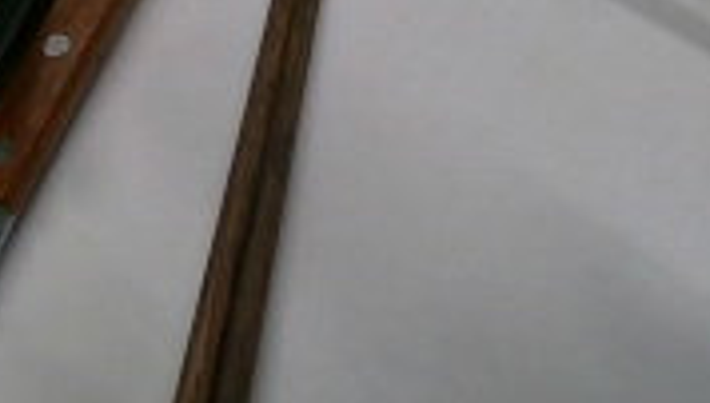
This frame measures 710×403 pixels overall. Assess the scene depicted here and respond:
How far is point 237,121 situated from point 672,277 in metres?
0.083

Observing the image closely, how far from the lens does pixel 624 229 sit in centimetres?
16.2

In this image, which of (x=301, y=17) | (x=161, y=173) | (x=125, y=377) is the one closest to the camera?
(x=125, y=377)

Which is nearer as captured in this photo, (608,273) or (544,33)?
(608,273)

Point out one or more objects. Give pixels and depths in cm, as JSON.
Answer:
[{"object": "brown chopsticks", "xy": [249, 221], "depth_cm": 15.5}]

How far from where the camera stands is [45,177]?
6.30 inches

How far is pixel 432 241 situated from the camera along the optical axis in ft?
0.518

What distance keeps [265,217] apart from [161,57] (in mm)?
47

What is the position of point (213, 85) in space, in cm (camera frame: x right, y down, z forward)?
(-2.9, -2.4, 17.5)

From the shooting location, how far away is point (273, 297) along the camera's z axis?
0.492 ft

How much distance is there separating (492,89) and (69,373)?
98mm

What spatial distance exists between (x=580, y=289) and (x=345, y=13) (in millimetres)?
76

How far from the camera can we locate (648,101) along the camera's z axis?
0.588 ft

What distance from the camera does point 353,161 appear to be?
167 millimetres

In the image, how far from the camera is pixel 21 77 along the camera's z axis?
16.1 centimetres

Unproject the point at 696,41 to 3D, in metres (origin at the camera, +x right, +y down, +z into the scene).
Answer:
(0.071, -0.034, 0.189)

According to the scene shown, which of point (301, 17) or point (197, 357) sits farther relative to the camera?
point (301, 17)

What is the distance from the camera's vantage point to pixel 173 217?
0.157m
